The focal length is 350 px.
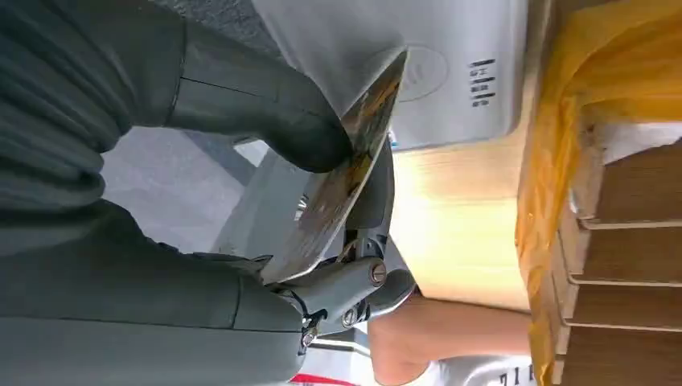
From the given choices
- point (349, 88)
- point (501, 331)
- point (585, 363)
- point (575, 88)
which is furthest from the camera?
point (501, 331)

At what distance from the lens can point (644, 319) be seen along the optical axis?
13.4cm

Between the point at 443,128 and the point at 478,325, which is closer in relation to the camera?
the point at 443,128

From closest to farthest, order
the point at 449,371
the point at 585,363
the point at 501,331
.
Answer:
the point at 585,363 → the point at 501,331 → the point at 449,371

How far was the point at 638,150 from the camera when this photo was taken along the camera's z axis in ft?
0.381

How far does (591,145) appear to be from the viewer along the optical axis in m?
0.105

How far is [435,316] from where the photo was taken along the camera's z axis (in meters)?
0.491

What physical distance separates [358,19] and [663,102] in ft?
0.312

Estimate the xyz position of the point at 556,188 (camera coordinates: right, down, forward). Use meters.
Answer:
(0.074, -0.002, 0.119)

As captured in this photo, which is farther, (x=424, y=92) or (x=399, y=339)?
(x=399, y=339)

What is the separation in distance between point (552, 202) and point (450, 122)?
54 millimetres

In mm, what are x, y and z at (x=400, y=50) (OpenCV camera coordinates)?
(22, -53, 128)

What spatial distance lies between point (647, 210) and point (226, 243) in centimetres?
128.2

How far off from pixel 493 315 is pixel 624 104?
437 mm

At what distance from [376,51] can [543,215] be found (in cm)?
8.9

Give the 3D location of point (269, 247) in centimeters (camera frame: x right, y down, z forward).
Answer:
(-26.9, 19.5, 130.5)

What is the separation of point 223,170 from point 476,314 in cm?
152.3

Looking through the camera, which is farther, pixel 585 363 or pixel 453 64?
pixel 585 363

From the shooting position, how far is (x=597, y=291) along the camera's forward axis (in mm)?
144

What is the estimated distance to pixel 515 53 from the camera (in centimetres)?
12.3

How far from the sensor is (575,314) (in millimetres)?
141

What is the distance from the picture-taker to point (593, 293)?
14.4 centimetres

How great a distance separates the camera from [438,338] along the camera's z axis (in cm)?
48.5
